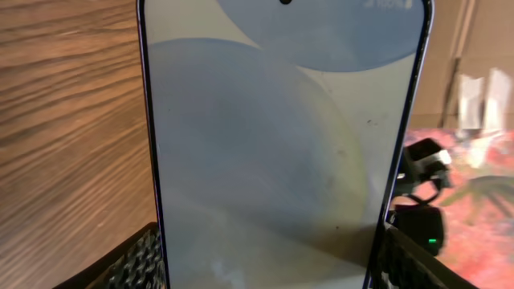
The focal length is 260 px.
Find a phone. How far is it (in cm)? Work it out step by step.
Pixel: (281, 76)
Opposite edges: (150, 144), (401, 144)
Apparent span = 401 - 150 = 251 px
True span ≈ 7.8 cm
Depth = focal length * true span / apparent span = 260 * 7.8 / 251 = 8.1 cm
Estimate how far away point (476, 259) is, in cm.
104.4
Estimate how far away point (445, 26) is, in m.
0.682
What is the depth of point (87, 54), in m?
0.164
